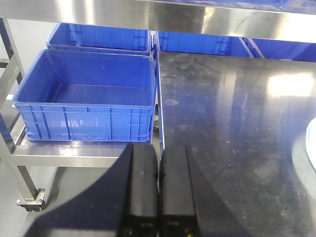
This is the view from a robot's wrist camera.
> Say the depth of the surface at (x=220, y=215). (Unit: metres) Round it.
0.07 metres from the camera.
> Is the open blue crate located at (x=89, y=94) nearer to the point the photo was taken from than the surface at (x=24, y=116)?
no
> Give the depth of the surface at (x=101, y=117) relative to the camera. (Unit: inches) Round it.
Somewhere near 30 inches.
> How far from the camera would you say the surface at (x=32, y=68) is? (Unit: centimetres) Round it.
It's roughly 82 centimetres from the lens.
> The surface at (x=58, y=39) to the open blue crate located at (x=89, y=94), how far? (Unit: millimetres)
That's roughly 254 millimetres.
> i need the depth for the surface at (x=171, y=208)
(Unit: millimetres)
The camera is 79 millimetres from the surface at (x=171, y=208).
